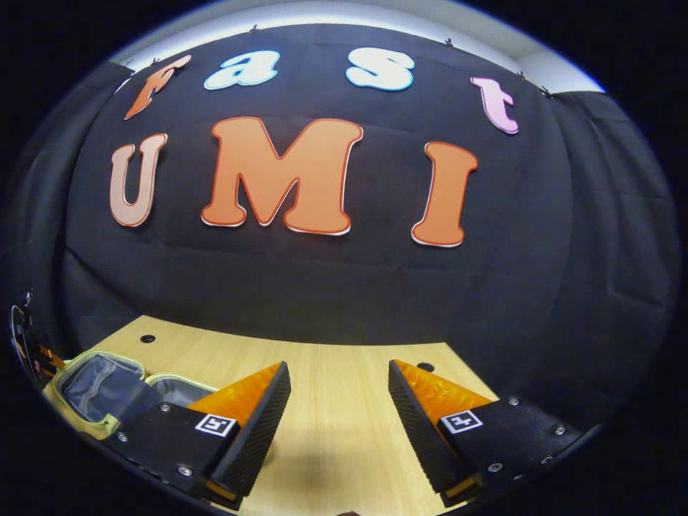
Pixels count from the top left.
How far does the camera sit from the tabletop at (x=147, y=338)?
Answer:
Roughly 482 mm.
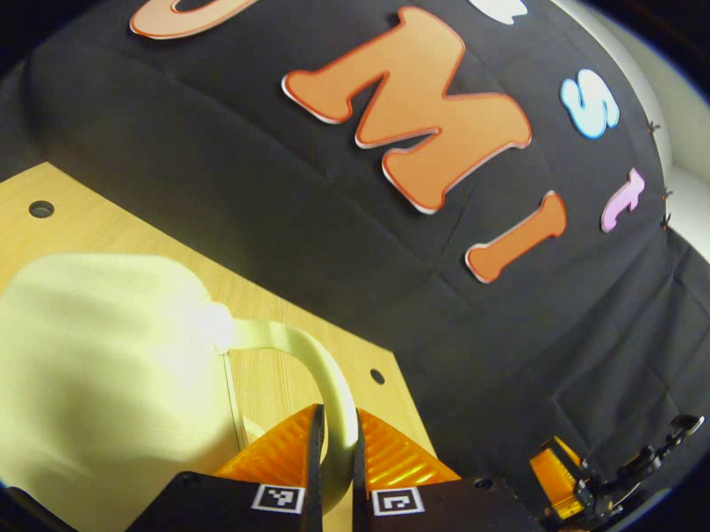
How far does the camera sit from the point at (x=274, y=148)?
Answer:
Roughly 417 mm.
